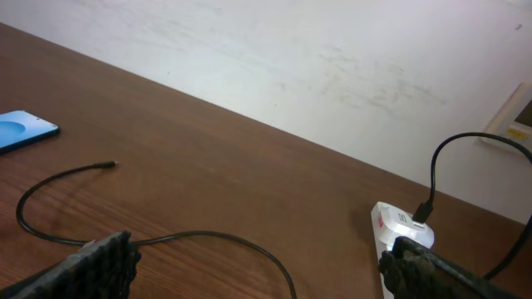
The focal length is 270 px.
In this frame, does nudging the gripper right put more distance between it and the socket at column 398, row 228?
=> No
Moving the socket at column 398, row 228 horizontally to reach the charger at column 208, row 236: right or left?
=> Left
Would a 10 cm advance of the gripper leave its fingertips short of the spot where they're even with the socket at column 398, row 228?
=> Yes
